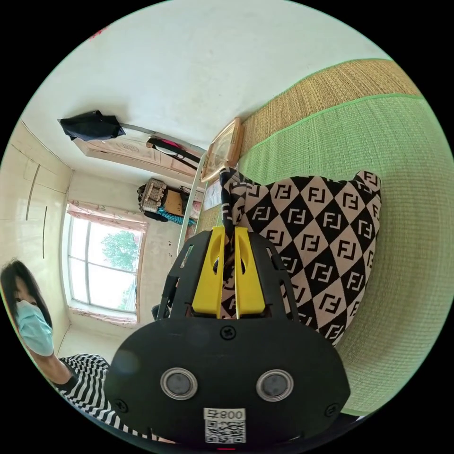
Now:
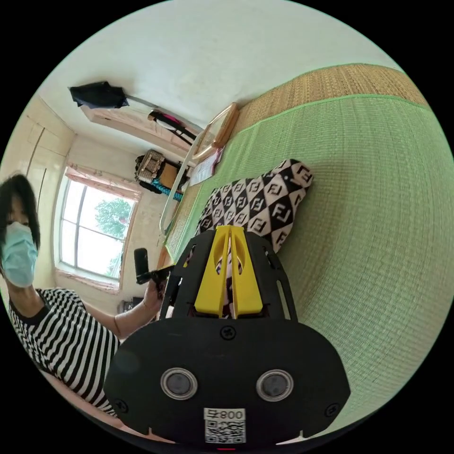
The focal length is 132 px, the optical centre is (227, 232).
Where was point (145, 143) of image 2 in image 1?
[145, 172]
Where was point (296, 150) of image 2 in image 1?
[332, 160]
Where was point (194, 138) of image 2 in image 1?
[197, 161]
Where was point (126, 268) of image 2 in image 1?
[142, 301]
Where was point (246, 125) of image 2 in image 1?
[259, 139]
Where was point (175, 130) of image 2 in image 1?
[176, 155]
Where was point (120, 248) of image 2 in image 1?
[133, 280]
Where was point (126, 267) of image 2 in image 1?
[142, 299]
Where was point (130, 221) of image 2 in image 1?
[140, 252]
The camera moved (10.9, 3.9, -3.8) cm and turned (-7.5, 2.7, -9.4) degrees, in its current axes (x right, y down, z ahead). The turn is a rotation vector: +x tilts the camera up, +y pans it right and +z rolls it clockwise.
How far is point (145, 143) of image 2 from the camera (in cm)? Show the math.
Same point in image 1: (145, 172)
Lens distortion: too large to triangulate
Estimated depth ≈ 160.0 cm
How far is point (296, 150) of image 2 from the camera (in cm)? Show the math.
Same point in image 1: (332, 160)
Lens distortion: too large to triangulate
Estimated depth ≈ 27.1 cm
